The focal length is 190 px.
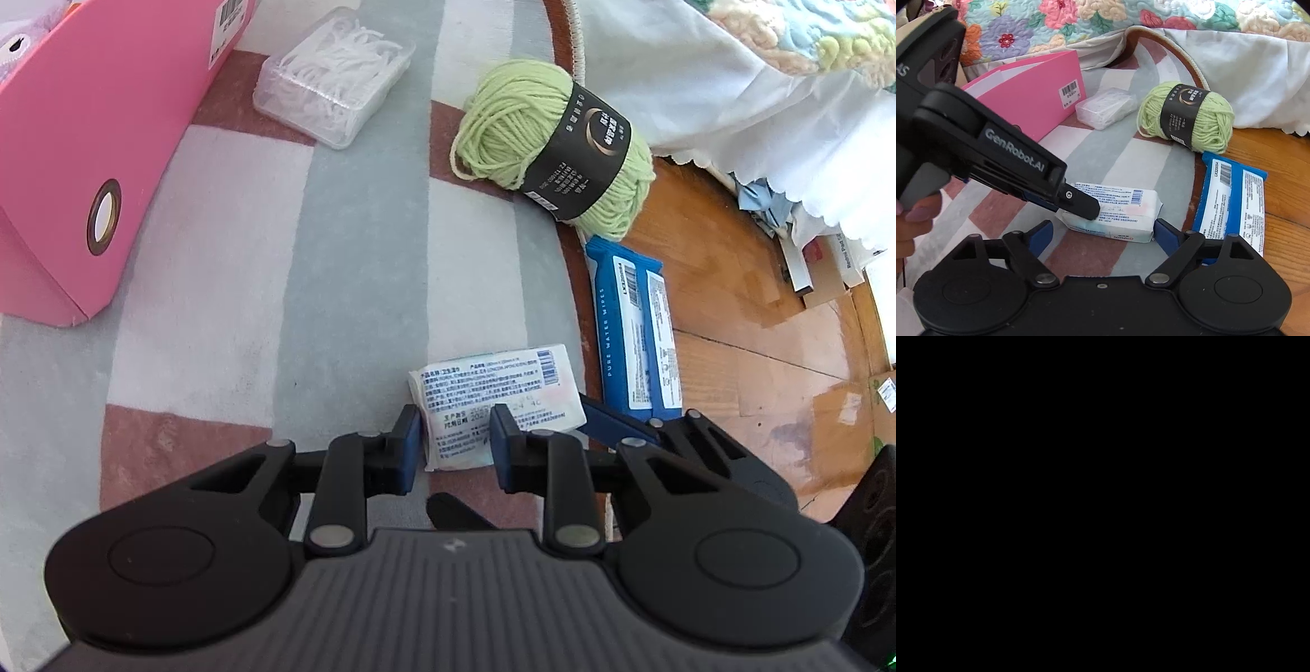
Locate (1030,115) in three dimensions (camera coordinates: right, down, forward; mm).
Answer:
(-104, -94, 257)

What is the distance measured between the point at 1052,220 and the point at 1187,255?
0.471 feet

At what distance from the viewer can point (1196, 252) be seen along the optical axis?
0.073 m

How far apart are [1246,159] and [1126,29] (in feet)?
1.058

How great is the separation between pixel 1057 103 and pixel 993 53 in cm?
34.2

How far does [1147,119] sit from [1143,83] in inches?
6.14

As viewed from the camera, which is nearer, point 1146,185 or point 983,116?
point 983,116

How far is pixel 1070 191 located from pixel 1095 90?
0.321m

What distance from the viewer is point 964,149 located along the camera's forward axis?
0.066 meters

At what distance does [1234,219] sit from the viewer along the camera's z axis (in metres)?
0.133

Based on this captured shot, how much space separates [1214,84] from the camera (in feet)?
0.786

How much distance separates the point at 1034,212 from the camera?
7.75 inches

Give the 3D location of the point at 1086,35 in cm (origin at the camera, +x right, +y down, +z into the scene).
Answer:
(-3.4, -32.4, 34.4)

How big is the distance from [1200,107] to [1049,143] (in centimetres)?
21.4

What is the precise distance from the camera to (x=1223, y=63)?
0.205 meters

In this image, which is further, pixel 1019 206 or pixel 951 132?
pixel 1019 206

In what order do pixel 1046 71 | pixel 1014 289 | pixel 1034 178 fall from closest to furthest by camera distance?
pixel 1014 289
pixel 1034 178
pixel 1046 71

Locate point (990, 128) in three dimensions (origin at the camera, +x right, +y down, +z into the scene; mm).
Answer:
(-46, -21, 69)

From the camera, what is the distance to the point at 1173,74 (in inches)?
11.25

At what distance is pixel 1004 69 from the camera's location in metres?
0.404

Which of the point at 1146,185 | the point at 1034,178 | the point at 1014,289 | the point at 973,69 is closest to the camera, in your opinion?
the point at 1014,289

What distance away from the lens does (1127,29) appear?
29.5 centimetres

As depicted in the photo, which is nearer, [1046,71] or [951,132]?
[951,132]
